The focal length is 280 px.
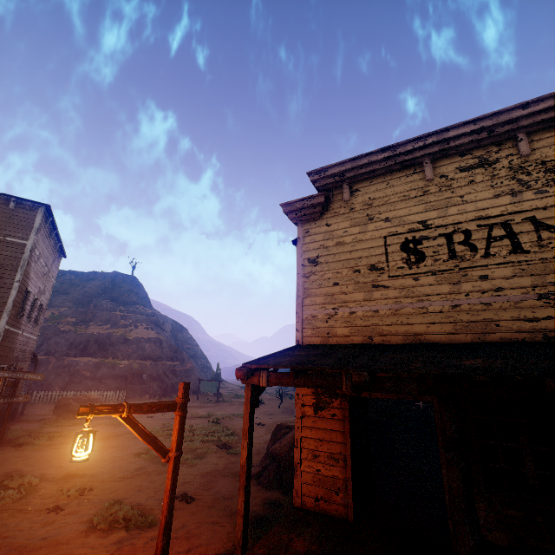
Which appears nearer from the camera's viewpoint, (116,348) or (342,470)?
(342,470)

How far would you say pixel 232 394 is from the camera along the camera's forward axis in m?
38.8

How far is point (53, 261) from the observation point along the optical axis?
18.4 meters

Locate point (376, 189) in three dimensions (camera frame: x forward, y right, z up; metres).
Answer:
(6.96, 2.49, 2.21)

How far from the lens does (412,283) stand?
5.93 meters

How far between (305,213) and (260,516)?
8129mm

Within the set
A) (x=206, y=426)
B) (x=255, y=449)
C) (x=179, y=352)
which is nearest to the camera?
(x=255, y=449)

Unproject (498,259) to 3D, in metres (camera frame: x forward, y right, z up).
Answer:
(5.32, 4.23, 0.34)

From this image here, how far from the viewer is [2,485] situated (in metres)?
8.54

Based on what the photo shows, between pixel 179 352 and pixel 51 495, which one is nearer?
pixel 51 495

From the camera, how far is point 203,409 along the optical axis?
24.2 metres

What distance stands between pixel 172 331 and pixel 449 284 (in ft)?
175

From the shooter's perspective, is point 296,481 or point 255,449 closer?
point 296,481

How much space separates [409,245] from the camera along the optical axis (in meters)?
6.18

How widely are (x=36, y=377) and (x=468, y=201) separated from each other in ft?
57.0

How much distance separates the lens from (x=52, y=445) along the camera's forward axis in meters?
12.3

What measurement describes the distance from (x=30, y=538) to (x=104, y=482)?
3.13 metres

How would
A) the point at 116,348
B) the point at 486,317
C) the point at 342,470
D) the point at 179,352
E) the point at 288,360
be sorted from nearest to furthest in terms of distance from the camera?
the point at 288,360, the point at 486,317, the point at 342,470, the point at 116,348, the point at 179,352

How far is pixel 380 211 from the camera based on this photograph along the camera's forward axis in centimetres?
675

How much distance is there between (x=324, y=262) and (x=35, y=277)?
16.7 m

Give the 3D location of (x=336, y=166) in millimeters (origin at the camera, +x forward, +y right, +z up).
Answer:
(7391, 1559, 2945)

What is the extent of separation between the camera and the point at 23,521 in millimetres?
6680

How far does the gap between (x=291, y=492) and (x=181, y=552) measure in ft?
12.4
